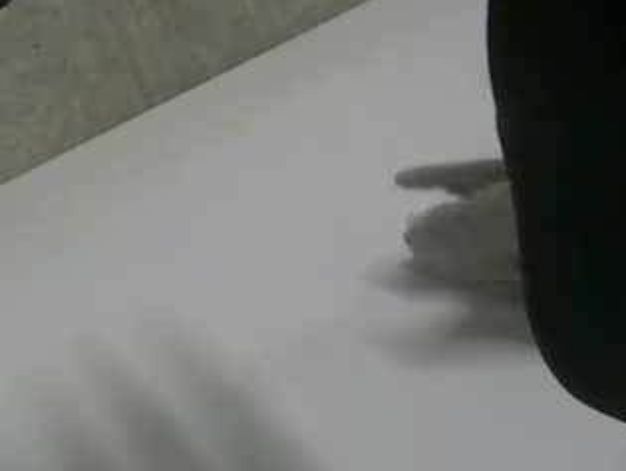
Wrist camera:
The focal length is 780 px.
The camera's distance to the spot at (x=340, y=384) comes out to 0.258 m.
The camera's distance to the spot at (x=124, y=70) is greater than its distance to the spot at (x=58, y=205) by 0.127 m.
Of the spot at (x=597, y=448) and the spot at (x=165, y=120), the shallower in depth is the spot at (x=597, y=448).
